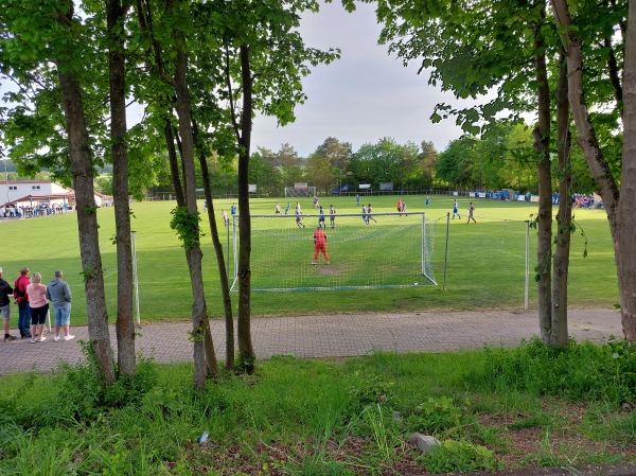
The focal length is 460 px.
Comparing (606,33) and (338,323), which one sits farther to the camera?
(338,323)

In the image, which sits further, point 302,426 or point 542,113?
point 542,113

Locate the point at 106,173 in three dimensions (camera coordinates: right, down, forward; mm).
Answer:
(-3345, -1023, 7340)

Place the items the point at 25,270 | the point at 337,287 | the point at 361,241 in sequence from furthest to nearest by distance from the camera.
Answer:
1. the point at 361,241
2. the point at 337,287
3. the point at 25,270

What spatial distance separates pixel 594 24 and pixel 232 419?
5.17m

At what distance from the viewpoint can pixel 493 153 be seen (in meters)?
6.33

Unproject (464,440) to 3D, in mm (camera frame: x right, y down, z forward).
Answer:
(995, 1372, 3145)

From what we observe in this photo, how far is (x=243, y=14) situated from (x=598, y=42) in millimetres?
4427

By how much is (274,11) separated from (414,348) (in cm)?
620

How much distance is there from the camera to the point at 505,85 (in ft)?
18.0

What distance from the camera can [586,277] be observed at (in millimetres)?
15188

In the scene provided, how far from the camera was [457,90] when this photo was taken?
514 centimetres

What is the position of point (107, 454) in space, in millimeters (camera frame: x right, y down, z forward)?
(-1319, 1355, 2908)

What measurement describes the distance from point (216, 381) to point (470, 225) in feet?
100

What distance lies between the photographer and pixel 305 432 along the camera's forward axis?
3564mm

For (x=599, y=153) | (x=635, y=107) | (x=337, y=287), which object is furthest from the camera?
(x=337, y=287)

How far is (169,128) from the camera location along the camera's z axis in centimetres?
621

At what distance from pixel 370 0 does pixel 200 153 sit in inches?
125

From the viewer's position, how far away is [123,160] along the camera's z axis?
4.74m

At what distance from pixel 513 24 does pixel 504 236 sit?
2304cm

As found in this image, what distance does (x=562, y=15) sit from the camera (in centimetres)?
425

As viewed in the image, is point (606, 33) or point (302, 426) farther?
point (606, 33)

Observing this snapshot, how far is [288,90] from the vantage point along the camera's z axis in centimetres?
734
